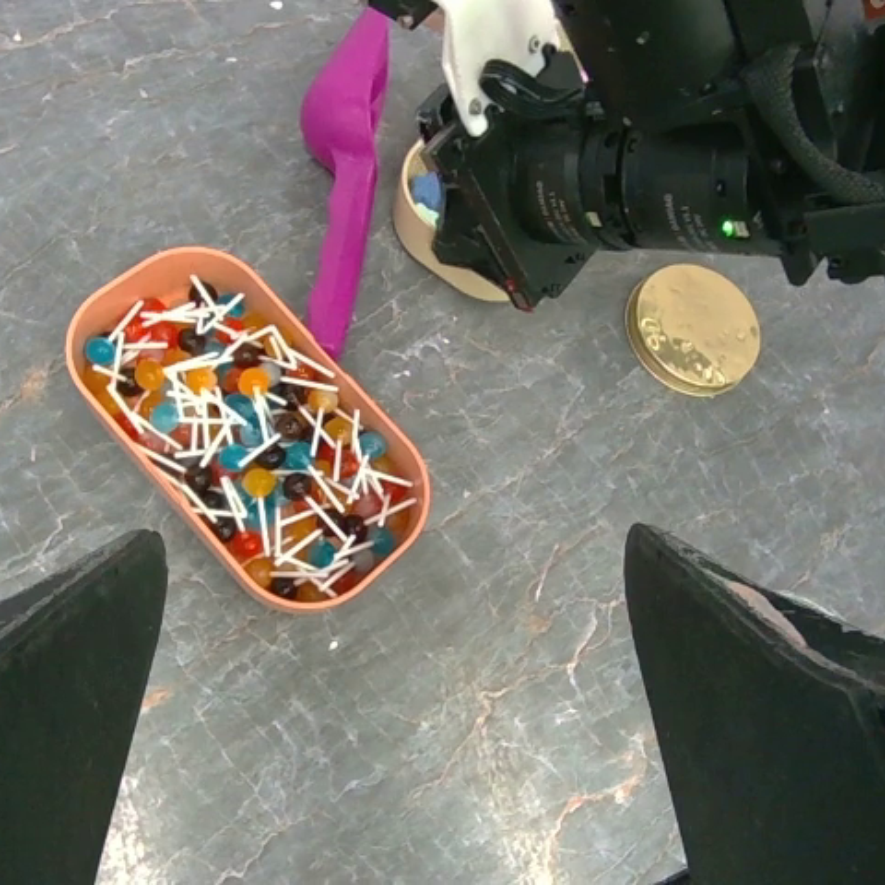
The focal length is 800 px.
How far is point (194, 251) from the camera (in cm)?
39.4
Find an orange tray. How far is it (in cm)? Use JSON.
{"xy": [157, 277], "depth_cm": 40.0}
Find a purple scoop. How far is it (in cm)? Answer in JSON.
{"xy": [342, 102], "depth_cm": 42.6}
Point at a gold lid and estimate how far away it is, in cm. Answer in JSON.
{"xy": [690, 312], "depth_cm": 48.0}
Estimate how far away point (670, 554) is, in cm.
12.5
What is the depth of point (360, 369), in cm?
43.9
